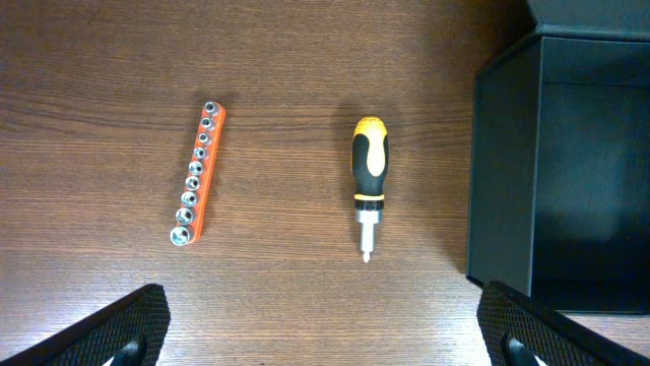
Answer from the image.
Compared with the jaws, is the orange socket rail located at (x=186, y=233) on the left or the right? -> Left
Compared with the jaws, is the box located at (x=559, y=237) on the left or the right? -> Right
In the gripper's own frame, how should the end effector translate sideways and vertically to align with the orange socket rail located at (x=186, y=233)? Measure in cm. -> 11.4 cm to the left, 8.2 cm down
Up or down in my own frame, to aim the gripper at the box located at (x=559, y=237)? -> Down
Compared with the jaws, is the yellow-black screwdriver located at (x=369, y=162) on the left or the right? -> Right
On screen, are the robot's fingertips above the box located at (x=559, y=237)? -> No
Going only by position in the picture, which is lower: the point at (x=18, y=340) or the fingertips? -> The point at (x=18, y=340)
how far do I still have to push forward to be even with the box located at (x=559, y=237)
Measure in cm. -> Approx. 16.9 cm
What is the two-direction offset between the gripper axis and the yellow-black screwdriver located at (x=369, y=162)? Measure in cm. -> 3.4 cm to the right, 2.7 cm down
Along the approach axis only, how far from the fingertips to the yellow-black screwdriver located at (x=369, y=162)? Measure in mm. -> Approx. 169 mm
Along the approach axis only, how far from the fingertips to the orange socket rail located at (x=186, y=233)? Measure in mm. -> Approx. 152 mm
